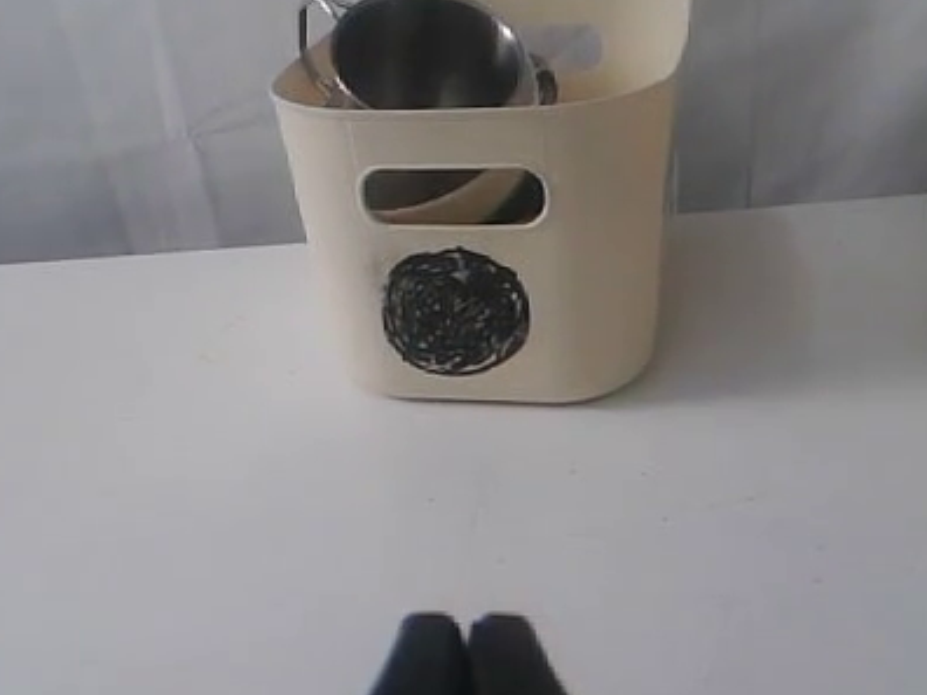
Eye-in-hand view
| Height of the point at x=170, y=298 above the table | 0 mm |
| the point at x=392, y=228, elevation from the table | 93 mm |
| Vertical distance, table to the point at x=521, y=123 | 139 mm |
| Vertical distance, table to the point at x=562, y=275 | 71 mm |
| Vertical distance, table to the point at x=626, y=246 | 78 mm |
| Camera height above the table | 266 mm |
